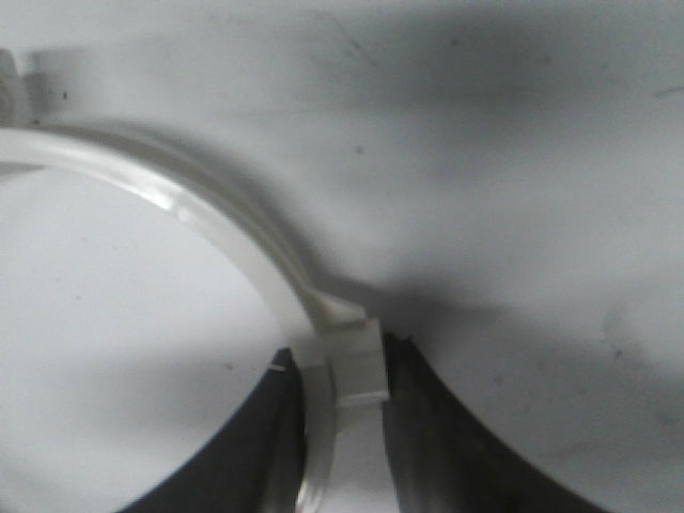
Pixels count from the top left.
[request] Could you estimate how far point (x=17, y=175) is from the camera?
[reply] 125 millimetres.
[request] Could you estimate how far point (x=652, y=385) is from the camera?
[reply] 124 millimetres.
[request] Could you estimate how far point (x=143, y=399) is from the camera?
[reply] 136 millimetres.
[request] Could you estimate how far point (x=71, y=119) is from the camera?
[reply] 120 millimetres.
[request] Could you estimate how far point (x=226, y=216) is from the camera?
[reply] 100 millimetres.
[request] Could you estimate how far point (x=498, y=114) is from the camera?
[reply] 114 millimetres.
